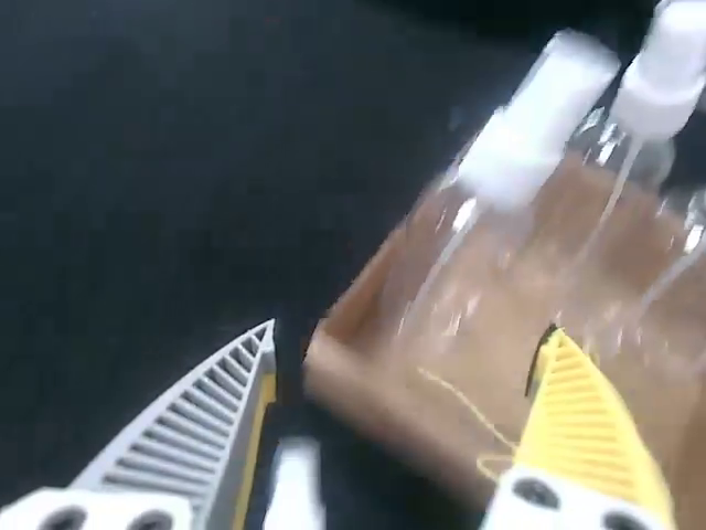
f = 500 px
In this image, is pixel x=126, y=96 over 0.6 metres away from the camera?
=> No.
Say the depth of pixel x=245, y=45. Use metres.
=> Roughly 0.34 metres.
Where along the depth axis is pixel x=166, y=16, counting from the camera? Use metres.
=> Roughly 0.35 metres.
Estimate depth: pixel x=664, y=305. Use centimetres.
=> Roughly 25 centimetres.
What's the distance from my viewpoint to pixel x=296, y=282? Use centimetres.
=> Roughly 25 centimetres.
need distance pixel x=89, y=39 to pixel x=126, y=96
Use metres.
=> Roughly 0.06 metres.
